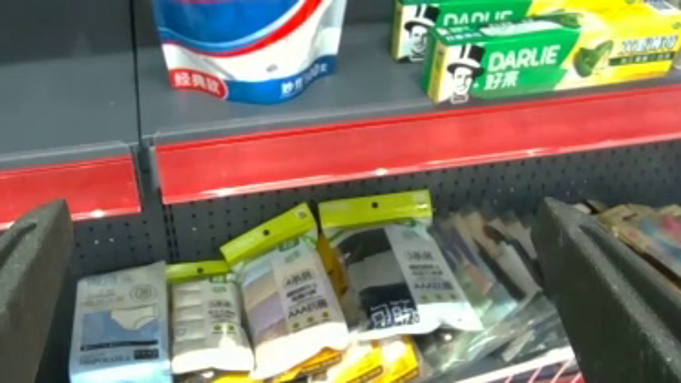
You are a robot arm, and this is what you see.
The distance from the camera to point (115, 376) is 67 cm.
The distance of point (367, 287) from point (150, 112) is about 41 cm.
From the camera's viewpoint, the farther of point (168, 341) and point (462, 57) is point (168, 341).
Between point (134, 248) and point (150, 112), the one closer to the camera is point (150, 112).
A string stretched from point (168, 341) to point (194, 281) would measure 10 cm.
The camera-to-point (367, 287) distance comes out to 75 cm.
